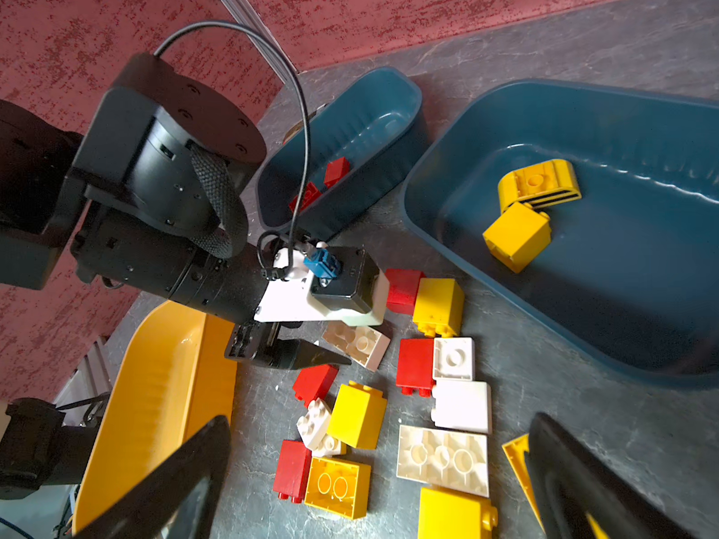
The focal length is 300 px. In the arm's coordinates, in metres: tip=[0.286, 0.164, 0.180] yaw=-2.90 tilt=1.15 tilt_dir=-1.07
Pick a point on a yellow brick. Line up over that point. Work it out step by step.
Yellow brick: pixel (437, 315)
Going straight down, the gripper lands at: (479, 461)
Offset right in the picture ≈ -0.011 m
Offset up in the picture ≈ 0.096 m
Picture right, in the arm's axes = (cos(yaw), sin(yaw)) = (cos(-2.90), sin(-2.90)) = (-0.971, -0.239)
Picture up, in the arm's axes = (-sin(yaw), cos(yaw)) = (0.239, -0.971)
Move = offset right × picture right + offset up × picture up = -0.011 × (-0.971, -0.239) + 0.096 × (0.239, -0.971) = (0.034, -0.091) m
New position = tip + move = (0.286, 0.164) + (0.034, -0.091) = (0.320, 0.073) m
Distance to move = √(0.034² + (-0.091)²) = 0.097 m
Lined up before moving (within 0.02 m)? 0.097 ≥ 0.02, so no
